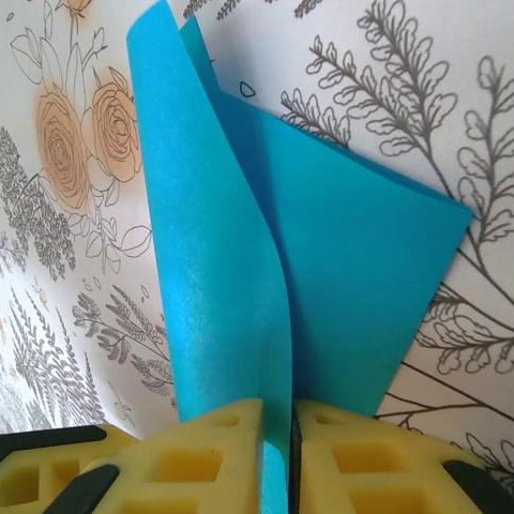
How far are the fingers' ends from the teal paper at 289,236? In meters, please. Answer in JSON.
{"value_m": 0.043}
